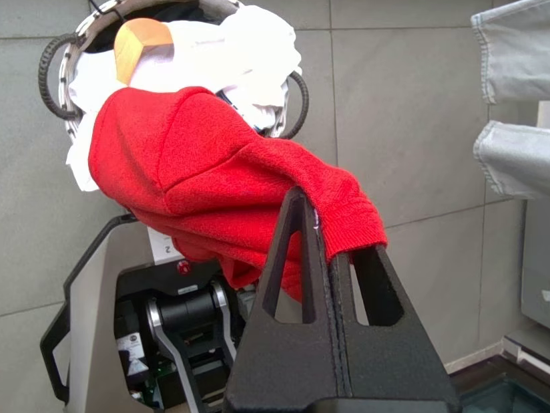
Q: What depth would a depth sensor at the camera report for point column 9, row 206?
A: 101.7 cm
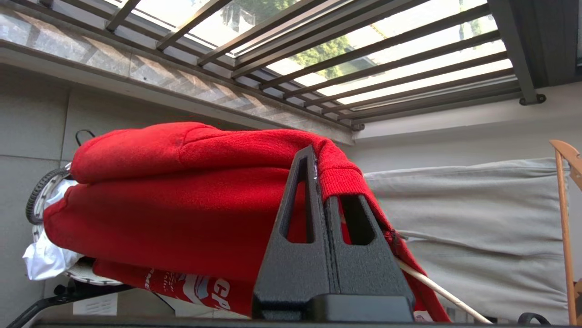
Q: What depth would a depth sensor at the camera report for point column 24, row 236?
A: 91.0 cm
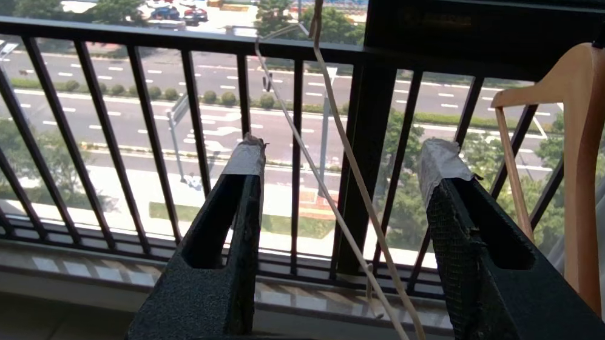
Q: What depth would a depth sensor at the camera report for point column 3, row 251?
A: 158.4 cm
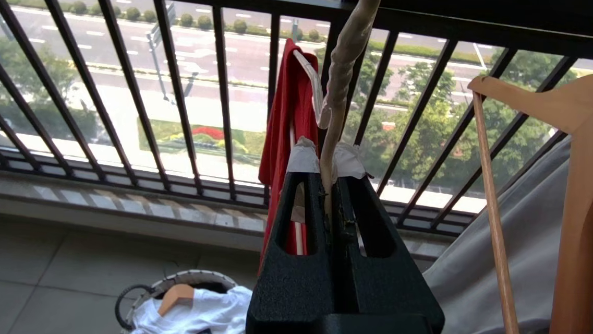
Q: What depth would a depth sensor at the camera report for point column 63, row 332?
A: 130.5 cm
